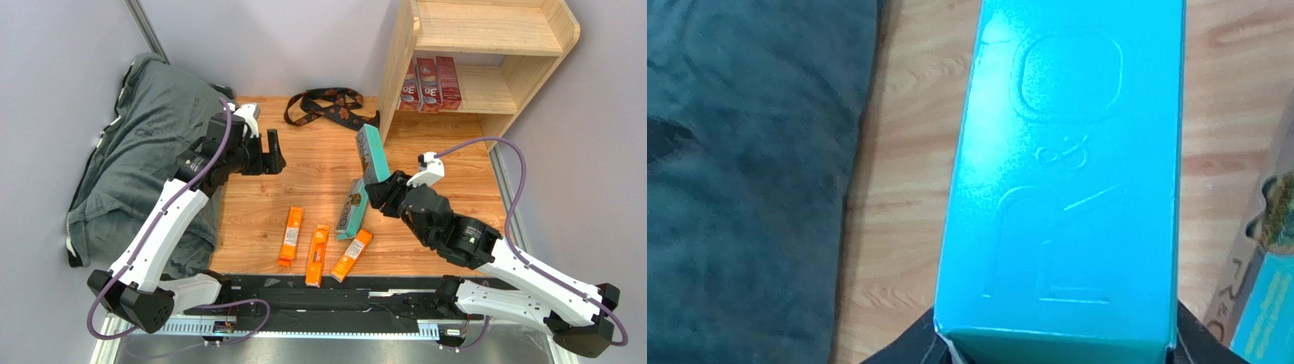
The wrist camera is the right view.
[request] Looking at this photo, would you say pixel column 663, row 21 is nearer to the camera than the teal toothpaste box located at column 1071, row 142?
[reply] No.
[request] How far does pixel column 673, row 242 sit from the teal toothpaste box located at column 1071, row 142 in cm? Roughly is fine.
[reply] Approx. 53 centimetres.
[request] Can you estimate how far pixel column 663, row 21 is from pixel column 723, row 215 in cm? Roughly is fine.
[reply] Approx. 17 centimetres.
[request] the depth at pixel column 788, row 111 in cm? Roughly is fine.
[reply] Approx. 63 centimetres.
